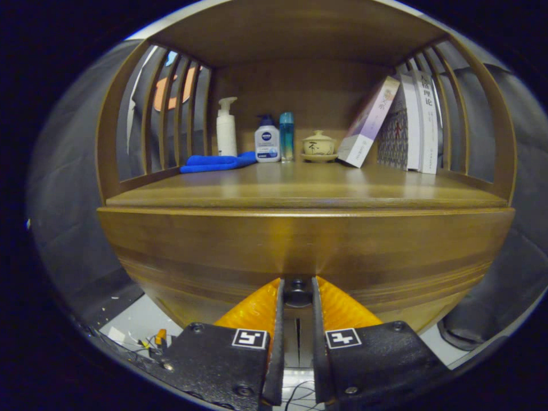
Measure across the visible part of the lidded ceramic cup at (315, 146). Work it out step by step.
Real size ≈ 7.2 cm
Edge pixels: (302, 146), (335, 146)
Size in pixels = 335 - 302 = 33 px
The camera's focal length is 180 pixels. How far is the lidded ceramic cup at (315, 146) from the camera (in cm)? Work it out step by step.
Depth = focal length * real size / size in pixels = 180 * 7.2 / 33 = 39.3 cm
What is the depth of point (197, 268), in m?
0.148
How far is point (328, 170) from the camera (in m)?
0.288
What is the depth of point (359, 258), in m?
0.135
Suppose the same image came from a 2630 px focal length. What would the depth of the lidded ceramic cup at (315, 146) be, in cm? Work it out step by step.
Depth = focal length * real size / size in pixels = 2630 * 7.2 / 33 = 573.8 cm
